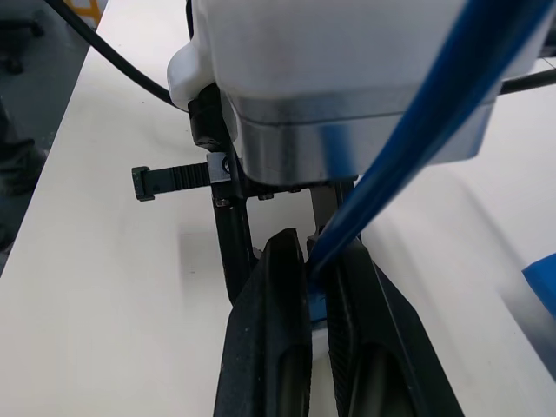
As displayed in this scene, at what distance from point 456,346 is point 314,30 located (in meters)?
0.15

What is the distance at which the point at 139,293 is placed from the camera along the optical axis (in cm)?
15.6

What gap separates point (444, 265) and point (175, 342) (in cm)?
12.9

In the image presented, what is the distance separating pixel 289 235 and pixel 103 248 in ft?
0.38

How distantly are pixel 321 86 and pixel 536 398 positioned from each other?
15.6cm

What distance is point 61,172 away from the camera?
194mm

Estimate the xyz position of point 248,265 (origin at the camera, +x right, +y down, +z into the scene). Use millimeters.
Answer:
(-9, 19, 119)

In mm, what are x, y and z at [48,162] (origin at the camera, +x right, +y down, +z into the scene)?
(-132, -29, 197)

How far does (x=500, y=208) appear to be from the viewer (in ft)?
0.60

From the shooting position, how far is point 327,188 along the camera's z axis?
0.12m

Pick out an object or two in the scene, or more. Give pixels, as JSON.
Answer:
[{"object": "blue cable", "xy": [408, 148]}]

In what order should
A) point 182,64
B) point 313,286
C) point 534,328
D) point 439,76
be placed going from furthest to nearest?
point 534,328 → point 182,64 → point 313,286 → point 439,76

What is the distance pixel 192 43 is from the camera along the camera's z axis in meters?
0.11

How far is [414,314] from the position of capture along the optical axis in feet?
0.22

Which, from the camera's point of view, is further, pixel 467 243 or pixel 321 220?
pixel 467 243

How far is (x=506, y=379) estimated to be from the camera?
137 mm

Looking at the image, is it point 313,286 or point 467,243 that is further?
point 467,243

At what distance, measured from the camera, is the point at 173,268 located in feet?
0.53
